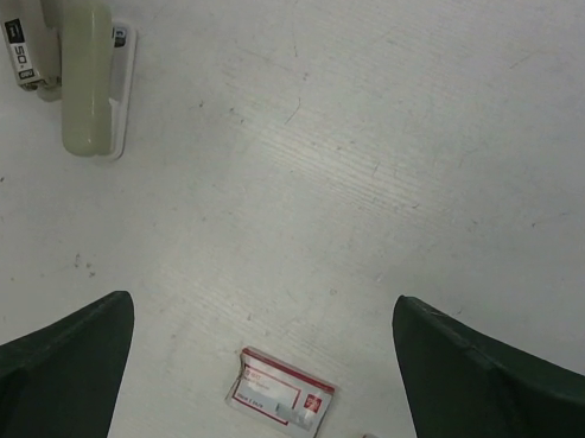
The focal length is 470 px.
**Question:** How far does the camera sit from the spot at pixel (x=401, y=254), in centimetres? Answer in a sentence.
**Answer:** The spot at pixel (x=401, y=254) lies at roughly 30.6 centimeters from the camera.

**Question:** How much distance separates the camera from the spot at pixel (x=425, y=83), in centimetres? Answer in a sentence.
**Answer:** Measured from the camera, the spot at pixel (x=425, y=83) is 30.8 centimeters away.

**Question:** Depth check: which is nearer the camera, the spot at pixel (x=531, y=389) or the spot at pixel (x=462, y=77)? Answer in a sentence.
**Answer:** Comparing the spot at pixel (x=531, y=389) and the spot at pixel (x=462, y=77), the smaller distance from the camera belongs to the spot at pixel (x=531, y=389).

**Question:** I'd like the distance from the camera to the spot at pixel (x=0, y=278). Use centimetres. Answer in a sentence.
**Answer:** Measured from the camera, the spot at pixel (x=0, y=278) is 36.9 centimeters away.

